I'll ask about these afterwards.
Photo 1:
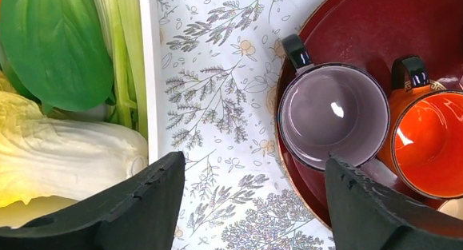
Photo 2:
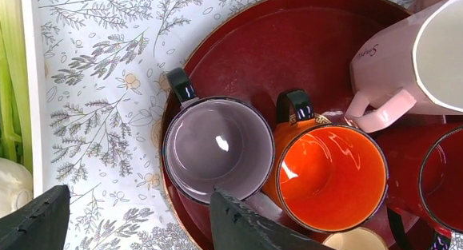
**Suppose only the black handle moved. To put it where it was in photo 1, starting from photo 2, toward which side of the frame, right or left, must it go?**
right

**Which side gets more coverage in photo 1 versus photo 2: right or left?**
left

